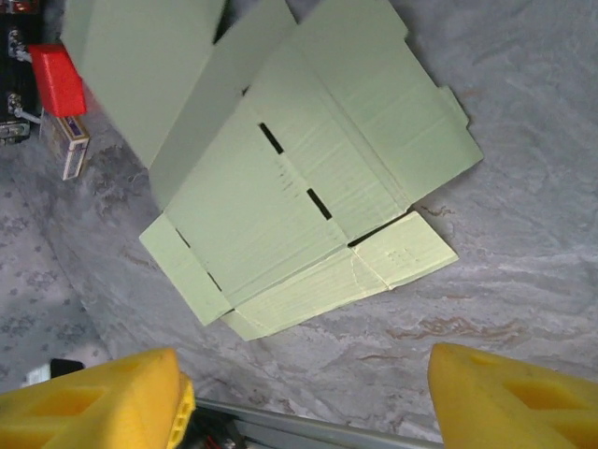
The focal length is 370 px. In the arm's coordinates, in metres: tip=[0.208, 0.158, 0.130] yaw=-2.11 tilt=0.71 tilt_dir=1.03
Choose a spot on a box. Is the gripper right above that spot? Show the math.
Box: pixel (299, 187)
Going straight down, the gripper lands at: (460, 218)
Offset right in the image ≈ -0.081 m
Offset up in the image ≈ 0.004 m
Image right, in the arm's axes = (cos(yaw), sin(yaw)) = (cos(-2.11), sin(-2.11)) = (-0.513, -0.858)
Image up, in the arm's axes = (-sin(yaw), cos(yaw)) = (0.858, -0.513)
Move = offset right * image right + offset up * image up = -0.081 * (-0.513, -0.858) + 0.004 * (0.858, -0.513) = (0.045, 0.067) m
Target = tip + move = (0.208, 0.158) + (0.045, 0.067) = (0.253, 0.225) m
Length of the move = sqrt(0.045^2 + 0.067^2) = 0.081 m
Lined up (within 0.02 m)? 0.081 >= 0.02, so no
